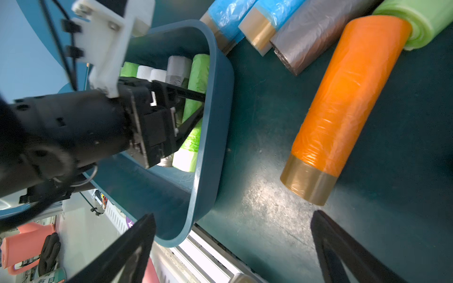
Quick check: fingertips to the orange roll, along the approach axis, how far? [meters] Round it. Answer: About 0.06 metres.
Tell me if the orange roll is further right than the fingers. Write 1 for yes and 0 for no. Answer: 1
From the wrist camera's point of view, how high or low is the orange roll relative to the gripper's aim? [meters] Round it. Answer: Up 0.05 metres.
